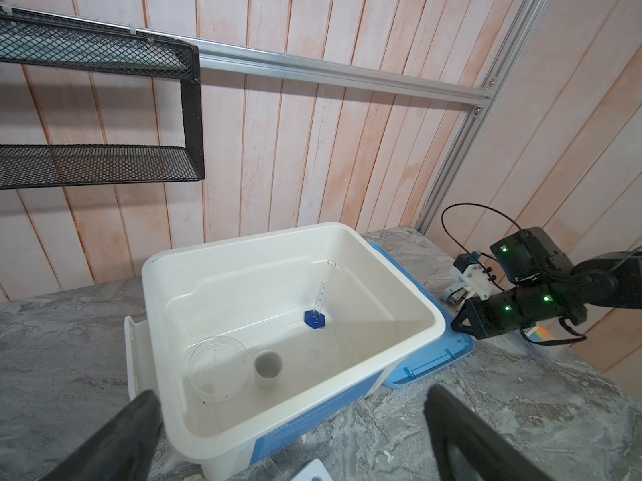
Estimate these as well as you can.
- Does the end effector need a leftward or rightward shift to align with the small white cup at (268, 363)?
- left
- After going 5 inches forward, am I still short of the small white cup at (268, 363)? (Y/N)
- Y
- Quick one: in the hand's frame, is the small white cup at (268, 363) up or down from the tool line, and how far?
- down 9.5 inches
